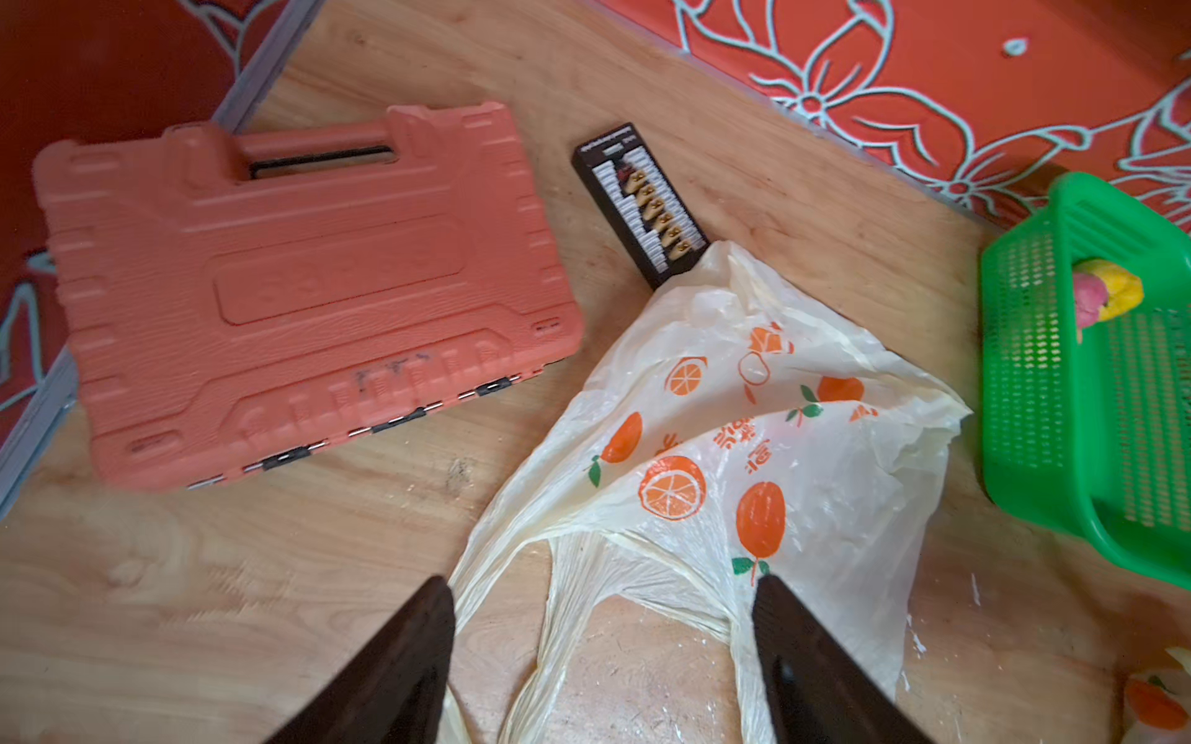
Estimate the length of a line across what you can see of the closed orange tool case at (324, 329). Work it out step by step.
True size ≈ 19.9 cm
Opposite edges: (283, 132), (348, 440)
Size in the image = √((348 - 283)² + (440 - 132)²) = 315 px
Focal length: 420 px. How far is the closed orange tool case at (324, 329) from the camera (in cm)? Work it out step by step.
Depth = focal length × true size / size in the image = 420 × 19.9 / 315 = 26.5 cm
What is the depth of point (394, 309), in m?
0.257
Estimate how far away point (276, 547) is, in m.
0.260
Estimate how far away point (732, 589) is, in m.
0.336
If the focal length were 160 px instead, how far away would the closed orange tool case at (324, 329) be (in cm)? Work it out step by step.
Depth = focal length × true size / size in the image = 160 × 19.9 / 315 = 10.1 cm
